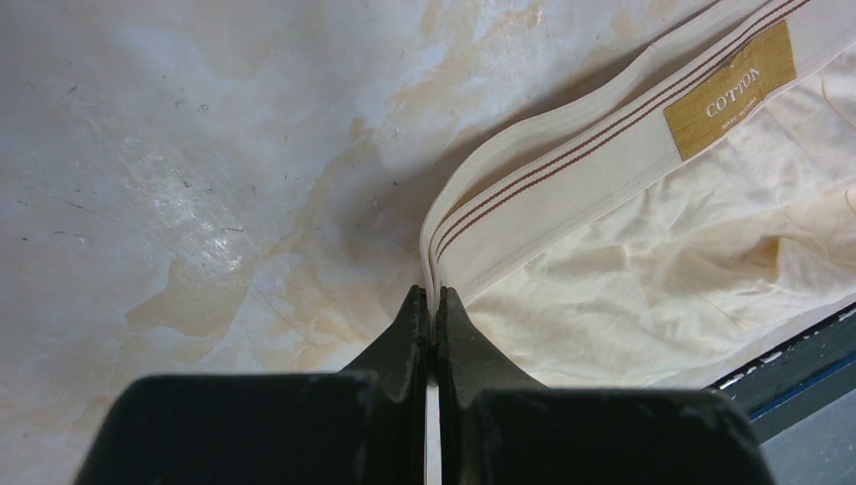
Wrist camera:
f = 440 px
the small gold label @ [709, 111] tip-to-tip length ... 5.5 centimeters
